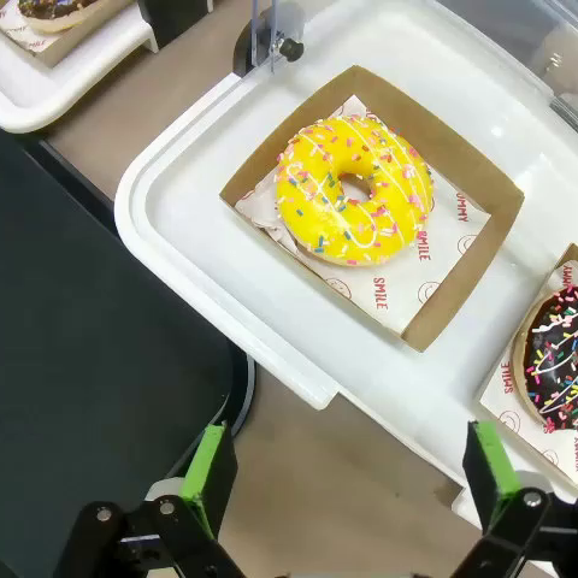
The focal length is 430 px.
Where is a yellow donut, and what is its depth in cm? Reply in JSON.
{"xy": [347, 231], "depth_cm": 23.1}
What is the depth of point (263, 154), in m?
0.239
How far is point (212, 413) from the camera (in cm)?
24.1
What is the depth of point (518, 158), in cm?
29.7
